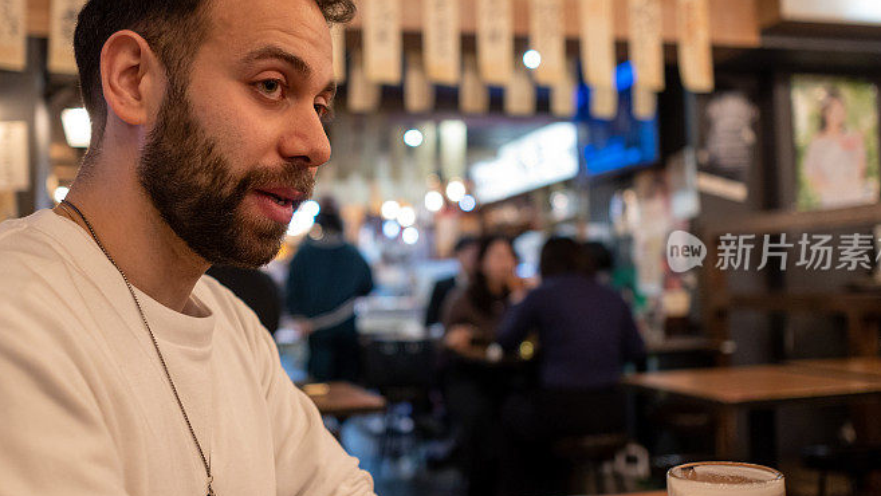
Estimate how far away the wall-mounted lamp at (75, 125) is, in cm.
451.6
